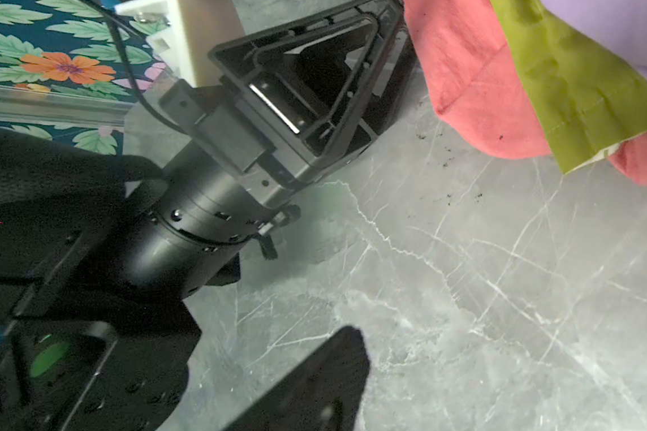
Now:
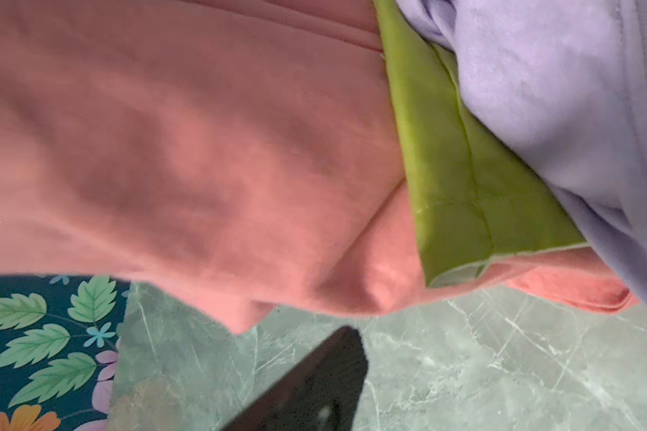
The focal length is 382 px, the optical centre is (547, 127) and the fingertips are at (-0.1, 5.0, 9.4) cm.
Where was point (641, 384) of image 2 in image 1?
[642, 363]
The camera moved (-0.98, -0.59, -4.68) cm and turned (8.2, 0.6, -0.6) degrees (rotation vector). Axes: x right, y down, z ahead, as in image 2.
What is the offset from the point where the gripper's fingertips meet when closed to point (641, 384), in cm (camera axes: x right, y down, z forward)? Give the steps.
Match in image 1: (642, 363)
Lens distortion: small
Corrected for the turn = (642, 363) rotated by (-8.2, -0.6, 0.6) degrees = (645, 447)
Shift in y = 447 - 384 = 63 px
Pixels from centre = 447 - 127 = 320 px
Depth = (focal length · move down - pixels from centre · move ahead) / shift = (382 · (-0.59) - 320 · (-4.68)) / 63 = (-225.38 - (-1497.6)) / 63 = 1272.22 / 63 = 20.2 cm
Right of the camera ≈ 5.0 cm
Down from the camera ≈ 12.8 cm
Offset = (right, down, depth) - fingertips = (5.0, 12.8, 20.2) - (-0.1, 5.0, 9.4) = (5.1, 7.8, 10.8) cm
Between the fingers? no
